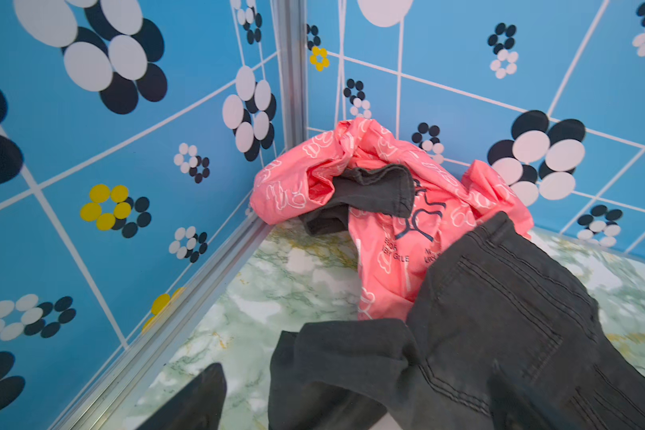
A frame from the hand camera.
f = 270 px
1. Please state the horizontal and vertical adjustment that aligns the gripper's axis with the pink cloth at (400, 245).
69mm to the right and 89mm down
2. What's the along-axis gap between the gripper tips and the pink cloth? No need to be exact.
240mm
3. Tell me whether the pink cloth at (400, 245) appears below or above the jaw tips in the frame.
above
